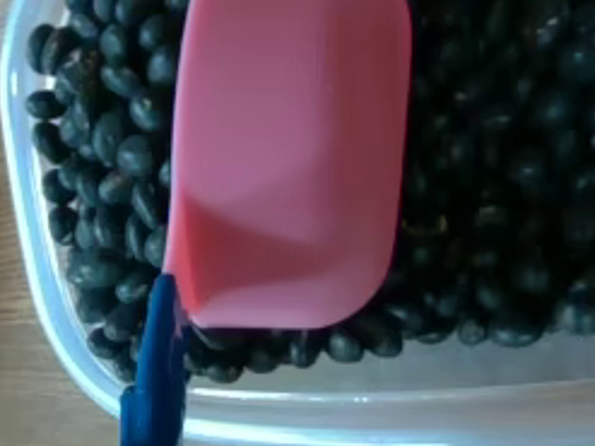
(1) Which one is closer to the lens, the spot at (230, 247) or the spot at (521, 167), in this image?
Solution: the spot at (230, 247)
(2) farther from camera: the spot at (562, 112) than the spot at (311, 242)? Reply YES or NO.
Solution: YES
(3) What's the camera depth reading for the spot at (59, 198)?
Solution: around 17.5 cm
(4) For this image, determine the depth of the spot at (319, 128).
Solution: around 13.2 cm
